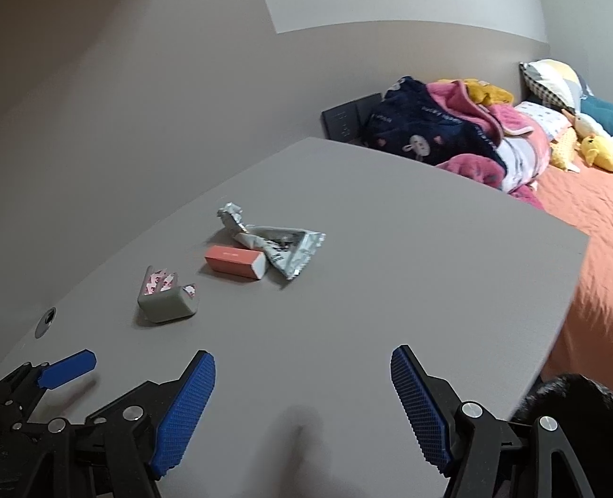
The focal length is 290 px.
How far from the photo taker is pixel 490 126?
423 millimetres

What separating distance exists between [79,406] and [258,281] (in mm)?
237

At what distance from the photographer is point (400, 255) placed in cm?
24.4

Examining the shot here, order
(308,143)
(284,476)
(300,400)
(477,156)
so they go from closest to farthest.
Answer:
(284,476) → (300,400) → (477,156) → (308,143)

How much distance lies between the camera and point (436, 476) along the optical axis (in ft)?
0.359

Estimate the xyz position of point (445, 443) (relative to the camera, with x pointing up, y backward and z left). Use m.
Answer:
(-0.051, -0.059, -0.038)

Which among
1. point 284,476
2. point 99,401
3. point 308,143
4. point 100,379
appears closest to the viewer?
point 284,476

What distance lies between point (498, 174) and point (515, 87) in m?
1.255

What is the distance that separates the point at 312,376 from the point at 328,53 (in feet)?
1.855

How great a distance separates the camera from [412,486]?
0.110 metres

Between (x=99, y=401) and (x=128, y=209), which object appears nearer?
(x=99, y=401)

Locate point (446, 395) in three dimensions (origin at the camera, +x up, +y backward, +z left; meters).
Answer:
(-0.046, -0.077, -0.045)

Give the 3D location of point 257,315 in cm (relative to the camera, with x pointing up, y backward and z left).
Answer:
(-5.5, -23.4, 4.0)

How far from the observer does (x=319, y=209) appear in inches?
13.00

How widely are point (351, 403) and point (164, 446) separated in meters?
0.127

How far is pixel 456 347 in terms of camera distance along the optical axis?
6.55 inches

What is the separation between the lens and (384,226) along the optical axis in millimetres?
279

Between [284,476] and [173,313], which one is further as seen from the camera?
[173,313]

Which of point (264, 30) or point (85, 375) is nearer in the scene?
point (85, 375)

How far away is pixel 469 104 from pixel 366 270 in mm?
428

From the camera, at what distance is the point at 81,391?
0.688ft

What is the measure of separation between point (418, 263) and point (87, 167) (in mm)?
455

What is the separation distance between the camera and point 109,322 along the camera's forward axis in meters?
0.280
